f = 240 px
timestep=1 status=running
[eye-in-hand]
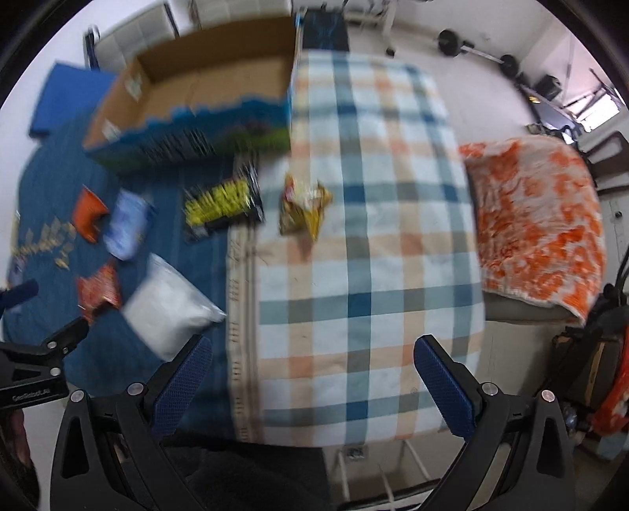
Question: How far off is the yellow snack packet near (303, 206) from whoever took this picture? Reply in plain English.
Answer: The camera is 31 centimetres from the yellow snack packet near (303, 206).

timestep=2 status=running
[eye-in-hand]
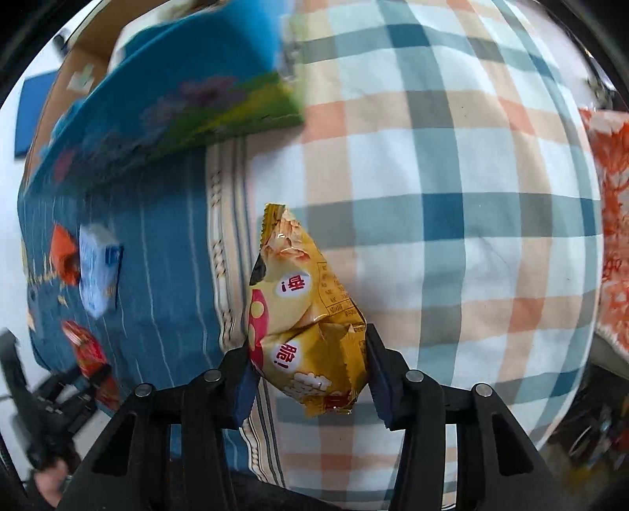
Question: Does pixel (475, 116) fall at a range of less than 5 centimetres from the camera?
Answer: no

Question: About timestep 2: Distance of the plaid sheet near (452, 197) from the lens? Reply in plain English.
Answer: About 13 centimetres from the camera.

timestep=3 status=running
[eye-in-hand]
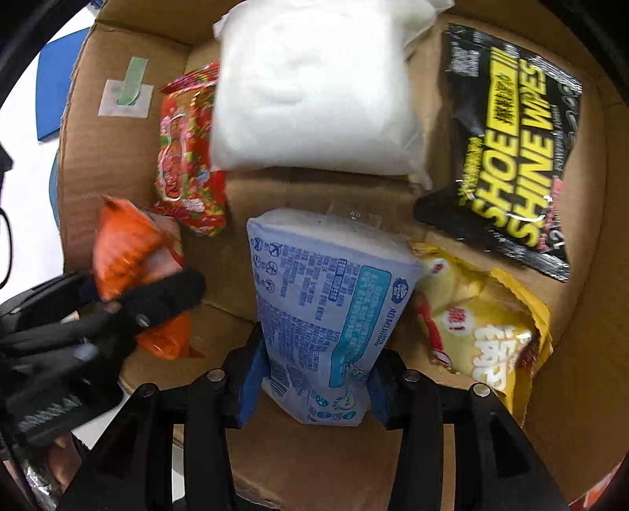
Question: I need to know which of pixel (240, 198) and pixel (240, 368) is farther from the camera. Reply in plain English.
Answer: Pixel (240, 198) sits farther back.

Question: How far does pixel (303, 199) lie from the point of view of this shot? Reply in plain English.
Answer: It's roughly 14 centimetres from the lens.

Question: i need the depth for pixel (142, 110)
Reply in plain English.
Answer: The camera is 13 centimetres from pixel (142, 110).

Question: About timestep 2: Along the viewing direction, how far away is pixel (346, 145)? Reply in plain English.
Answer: Close to 15 centimetres.

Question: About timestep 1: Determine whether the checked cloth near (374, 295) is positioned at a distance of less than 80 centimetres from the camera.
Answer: yes

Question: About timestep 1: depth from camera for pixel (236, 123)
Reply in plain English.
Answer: It's 27 centimetres away.

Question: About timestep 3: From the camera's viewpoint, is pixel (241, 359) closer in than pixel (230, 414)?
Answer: no

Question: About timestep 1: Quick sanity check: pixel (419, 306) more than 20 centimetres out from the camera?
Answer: yes

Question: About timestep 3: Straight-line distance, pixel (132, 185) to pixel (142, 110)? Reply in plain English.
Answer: Approximately 6 centimetres.

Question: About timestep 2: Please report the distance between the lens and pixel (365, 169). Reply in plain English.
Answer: Looks like 14 centimetres.

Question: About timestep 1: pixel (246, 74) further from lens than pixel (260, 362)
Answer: yes

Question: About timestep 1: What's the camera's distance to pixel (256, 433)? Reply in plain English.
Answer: Depth: 30 centimetres.

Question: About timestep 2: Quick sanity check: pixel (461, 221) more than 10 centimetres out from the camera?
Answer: yes

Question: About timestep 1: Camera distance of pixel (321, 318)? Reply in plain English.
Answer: It's 33 centimetres away.

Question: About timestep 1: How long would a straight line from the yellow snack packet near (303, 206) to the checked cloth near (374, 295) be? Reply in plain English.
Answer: It's about 15 centimetres.

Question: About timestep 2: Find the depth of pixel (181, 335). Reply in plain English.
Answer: Roughly 20 centimetres from the viewpoint.

